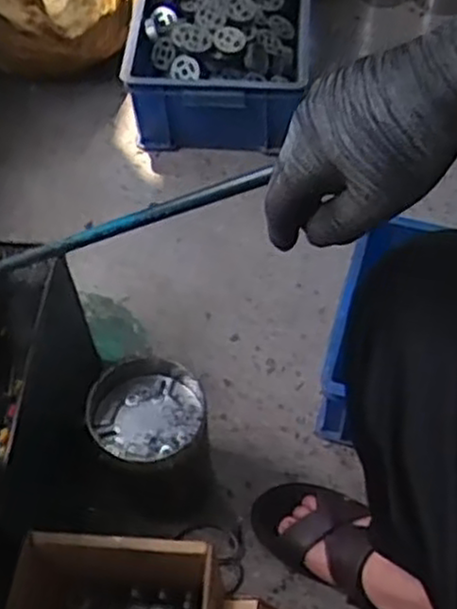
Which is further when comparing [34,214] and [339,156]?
[34,214]

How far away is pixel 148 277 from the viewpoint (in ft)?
3.894

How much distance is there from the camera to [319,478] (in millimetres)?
974

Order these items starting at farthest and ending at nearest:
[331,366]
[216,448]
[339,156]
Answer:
[216,448] > [331,366] > [339,156]

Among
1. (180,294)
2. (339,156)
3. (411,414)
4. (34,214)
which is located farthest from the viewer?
(34,214)

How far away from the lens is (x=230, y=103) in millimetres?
1277

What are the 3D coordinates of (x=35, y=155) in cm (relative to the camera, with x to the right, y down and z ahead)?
(-34.3, -26.5, 137.0)

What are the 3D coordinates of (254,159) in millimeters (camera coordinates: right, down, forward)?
(49, -265, 1375)

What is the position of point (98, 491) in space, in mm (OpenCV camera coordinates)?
(-164, 237, 937)

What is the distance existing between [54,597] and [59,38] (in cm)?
92.5

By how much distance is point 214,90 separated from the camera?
126.3 cm

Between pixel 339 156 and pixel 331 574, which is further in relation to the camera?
pixel 331 574

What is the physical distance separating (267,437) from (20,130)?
74.7cm

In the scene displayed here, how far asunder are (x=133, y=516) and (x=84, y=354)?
0.749 ft

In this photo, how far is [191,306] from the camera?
45.34 inches

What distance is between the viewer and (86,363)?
1016 mm

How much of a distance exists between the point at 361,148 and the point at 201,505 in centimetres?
67.1

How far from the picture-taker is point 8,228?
1274 mm

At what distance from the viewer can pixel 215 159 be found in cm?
136.5

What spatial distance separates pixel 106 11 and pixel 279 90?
1.238 ft

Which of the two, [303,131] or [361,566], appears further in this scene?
[361,566]

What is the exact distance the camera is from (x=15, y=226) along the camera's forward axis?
127.8cm

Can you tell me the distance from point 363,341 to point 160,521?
0.502 m
